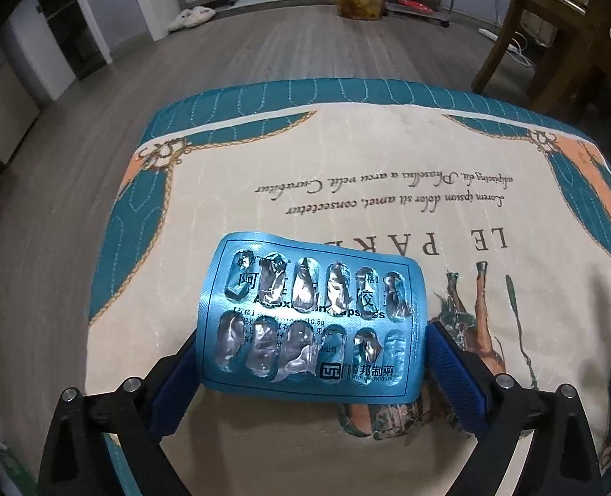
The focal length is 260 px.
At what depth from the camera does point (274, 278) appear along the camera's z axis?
0.335ft

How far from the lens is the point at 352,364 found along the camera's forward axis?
0.092m

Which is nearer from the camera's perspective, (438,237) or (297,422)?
(297,422)

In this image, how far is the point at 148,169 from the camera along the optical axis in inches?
6.33

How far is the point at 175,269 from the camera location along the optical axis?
0.129 metres

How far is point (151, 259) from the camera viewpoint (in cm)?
13.2

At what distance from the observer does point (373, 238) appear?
0.127 m

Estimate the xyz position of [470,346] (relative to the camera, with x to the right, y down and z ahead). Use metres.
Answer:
(0.079, 0.047, 0.103)

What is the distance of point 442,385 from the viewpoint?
83 millimetres

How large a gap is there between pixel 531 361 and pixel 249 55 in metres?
0.942

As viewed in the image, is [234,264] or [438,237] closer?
[234,264]

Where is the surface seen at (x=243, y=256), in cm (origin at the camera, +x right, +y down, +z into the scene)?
(-2.5, 0.3, 10.5)

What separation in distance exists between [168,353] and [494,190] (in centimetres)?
21.2

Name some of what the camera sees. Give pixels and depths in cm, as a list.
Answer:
- printed cushion (362, 153): 14.9 cm
- emptied blue blister pack (313, 323): 9.6 cm

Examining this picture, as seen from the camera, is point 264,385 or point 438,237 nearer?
point 264,385

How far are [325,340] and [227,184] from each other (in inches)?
4.11

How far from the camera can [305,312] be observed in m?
0.097

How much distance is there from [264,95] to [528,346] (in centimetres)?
23.9
